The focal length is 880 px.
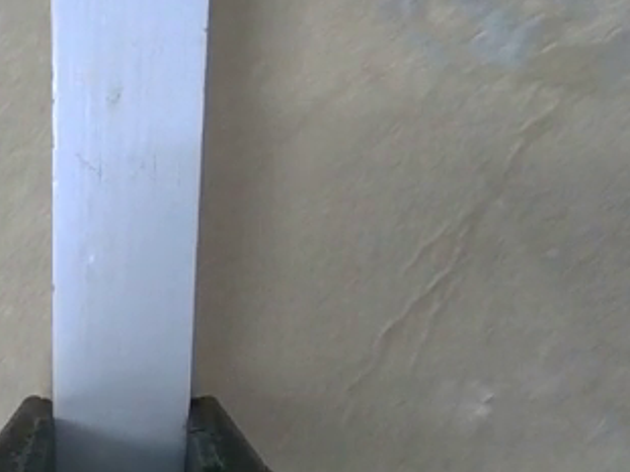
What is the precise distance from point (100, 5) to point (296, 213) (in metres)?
0.047

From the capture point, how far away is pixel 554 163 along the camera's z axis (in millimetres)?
149

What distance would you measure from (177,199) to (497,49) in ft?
0.181

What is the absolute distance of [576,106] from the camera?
148 mm

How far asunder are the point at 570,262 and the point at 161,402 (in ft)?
0.232

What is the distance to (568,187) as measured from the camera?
0.151 metres

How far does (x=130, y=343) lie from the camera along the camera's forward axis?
0.409 feet

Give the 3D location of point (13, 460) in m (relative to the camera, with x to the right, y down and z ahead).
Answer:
(-0.037, 0.028, 0.103)

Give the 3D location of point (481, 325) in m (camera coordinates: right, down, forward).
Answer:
(0.027, 0.015, 0.154)

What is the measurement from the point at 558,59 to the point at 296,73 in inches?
1.54

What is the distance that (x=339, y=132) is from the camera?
144 mm

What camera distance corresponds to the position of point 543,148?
5.85 inches

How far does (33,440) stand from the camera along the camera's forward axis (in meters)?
0.112

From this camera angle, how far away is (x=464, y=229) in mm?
150

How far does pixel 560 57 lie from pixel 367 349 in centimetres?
5.4

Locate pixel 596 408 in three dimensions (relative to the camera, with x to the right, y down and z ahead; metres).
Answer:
(0.047, 0.030, 0.160)

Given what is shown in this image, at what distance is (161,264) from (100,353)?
0.052 ft

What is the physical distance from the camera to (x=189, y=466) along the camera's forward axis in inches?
4.89
